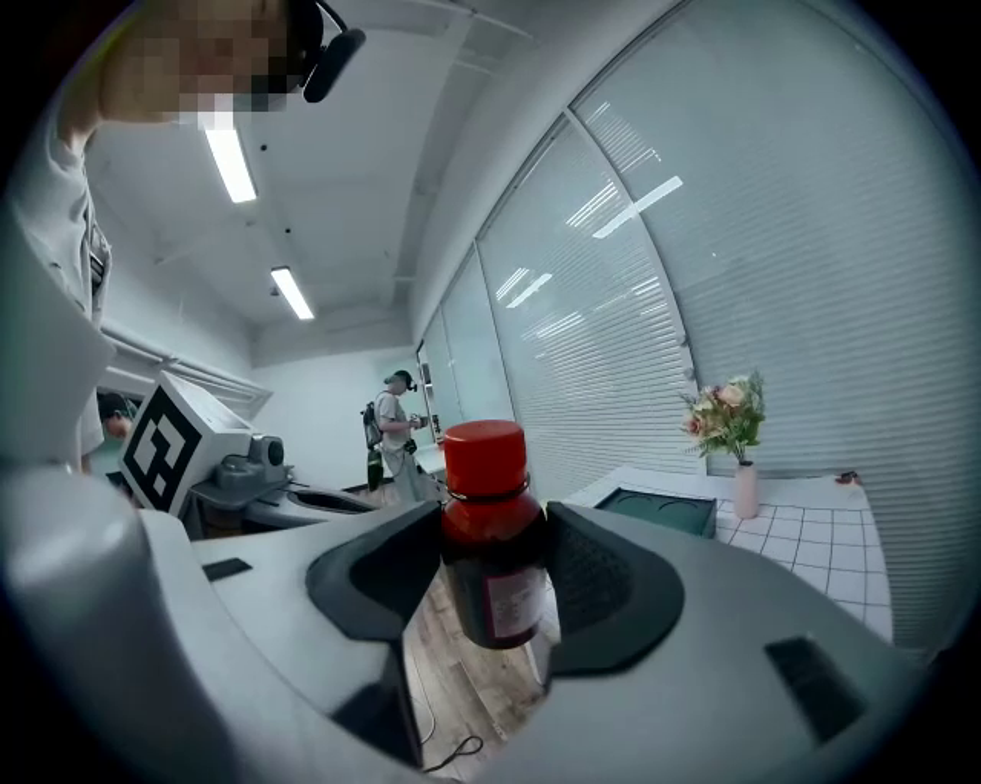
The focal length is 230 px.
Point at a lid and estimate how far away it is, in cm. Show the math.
Pixel: (485, 454)
Edge pixels: (446, 460), (525, 455)
Span in pixels = sqrt((525 - 446)^2 + (460 - 455)^2) = 79 px
Real span ≈ 2.9 cm
Depth = focal length * real span / span in pixels = 230 * 2.9 / 79 = 8.4 cm
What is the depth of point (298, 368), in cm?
359.3
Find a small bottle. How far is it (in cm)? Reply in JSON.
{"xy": [495, 532], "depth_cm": 7.9}
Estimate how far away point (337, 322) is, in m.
4.000
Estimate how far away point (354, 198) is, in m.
1.867
